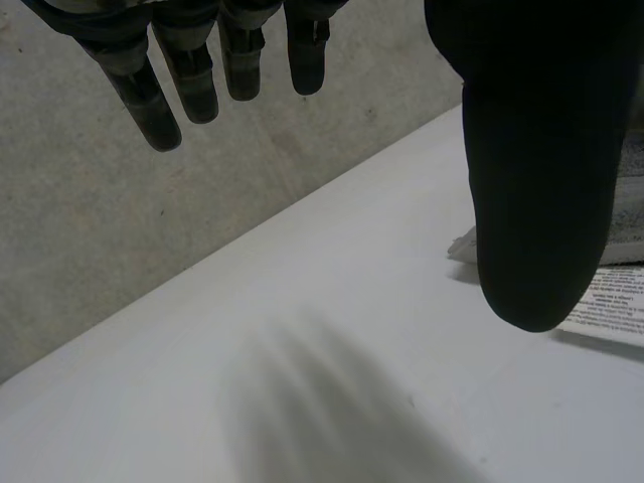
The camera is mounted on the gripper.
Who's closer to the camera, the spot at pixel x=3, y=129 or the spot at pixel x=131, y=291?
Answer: the spot at pixel x=3, y=129
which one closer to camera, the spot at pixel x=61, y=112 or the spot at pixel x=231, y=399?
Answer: the spot at pixel x=231, y=399
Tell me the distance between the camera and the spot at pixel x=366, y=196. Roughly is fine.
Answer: 0.56 m
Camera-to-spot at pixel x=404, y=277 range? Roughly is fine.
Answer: 0.33 m
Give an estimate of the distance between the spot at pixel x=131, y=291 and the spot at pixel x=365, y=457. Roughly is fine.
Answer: 0.55 m
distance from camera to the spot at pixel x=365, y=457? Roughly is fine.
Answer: 0.19 m
